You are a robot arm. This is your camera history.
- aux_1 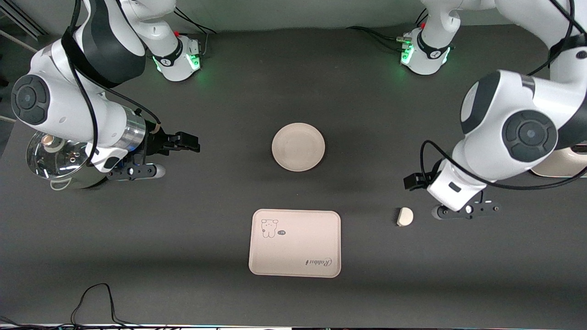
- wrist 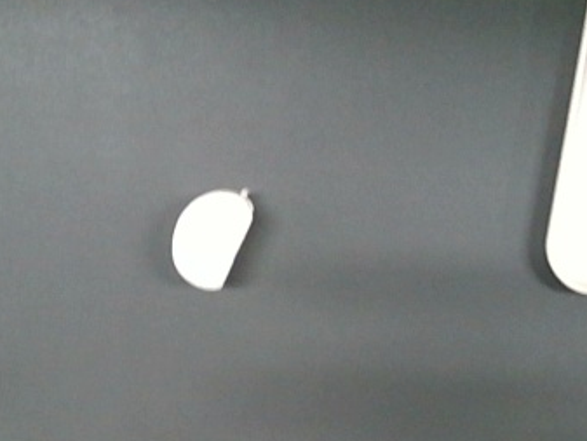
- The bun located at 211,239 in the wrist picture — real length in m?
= 0.062
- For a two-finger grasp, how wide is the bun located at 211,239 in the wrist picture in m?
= 0.041
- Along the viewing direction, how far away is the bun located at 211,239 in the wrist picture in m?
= 0.425
